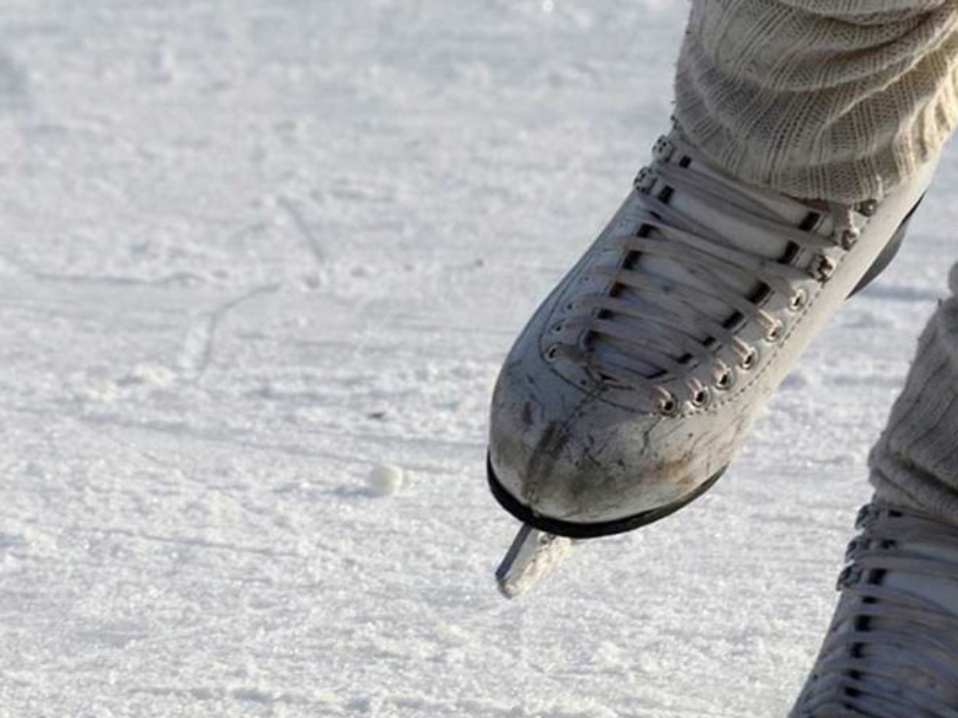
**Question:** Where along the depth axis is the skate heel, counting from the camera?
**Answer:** about 1.53 m

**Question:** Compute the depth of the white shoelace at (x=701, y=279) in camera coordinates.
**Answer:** about 1.43 m

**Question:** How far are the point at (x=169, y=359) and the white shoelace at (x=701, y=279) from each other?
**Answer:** about 0.57 m

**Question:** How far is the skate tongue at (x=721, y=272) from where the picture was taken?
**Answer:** about 1.43 m

